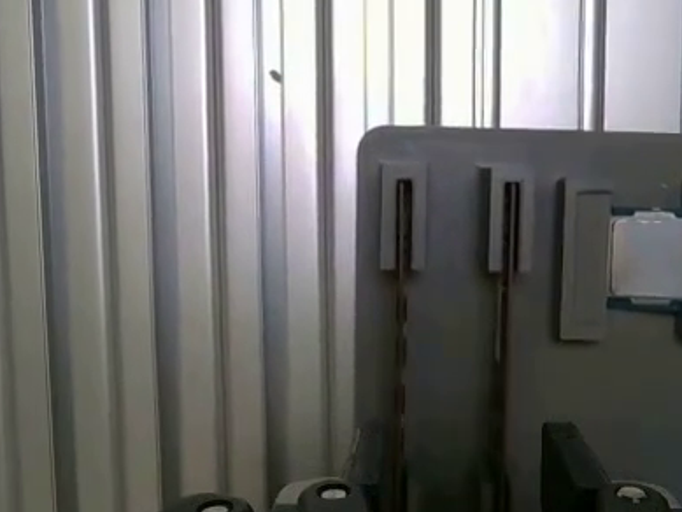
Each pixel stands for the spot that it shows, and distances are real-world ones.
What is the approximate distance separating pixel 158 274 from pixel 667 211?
0.615 feet

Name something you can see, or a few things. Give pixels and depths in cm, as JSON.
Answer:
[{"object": "processor chip", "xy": [658, 260], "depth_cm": 23.7}, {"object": "grey fixture plate", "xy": [681, 421], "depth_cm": 25.1}]

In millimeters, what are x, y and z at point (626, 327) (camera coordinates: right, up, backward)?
(106, -27, -248)

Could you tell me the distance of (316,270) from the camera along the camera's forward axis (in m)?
0.261

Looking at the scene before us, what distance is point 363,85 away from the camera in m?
0.254

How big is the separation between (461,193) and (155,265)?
11.6 cm

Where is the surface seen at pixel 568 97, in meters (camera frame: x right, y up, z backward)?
(0.084, 0.059, -0.249)

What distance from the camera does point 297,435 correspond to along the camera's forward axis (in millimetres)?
268

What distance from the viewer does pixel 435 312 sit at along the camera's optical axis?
0.251 metres

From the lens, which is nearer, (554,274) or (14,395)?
(554,274)

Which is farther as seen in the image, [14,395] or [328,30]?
[14,395]

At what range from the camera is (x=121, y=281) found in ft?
0.874

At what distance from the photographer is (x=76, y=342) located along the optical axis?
10.63 inches

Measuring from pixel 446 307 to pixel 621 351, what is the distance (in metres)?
0.068

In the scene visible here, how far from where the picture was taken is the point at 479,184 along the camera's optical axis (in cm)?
24.6

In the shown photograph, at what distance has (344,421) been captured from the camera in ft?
0.870

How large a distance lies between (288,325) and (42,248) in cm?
9.4
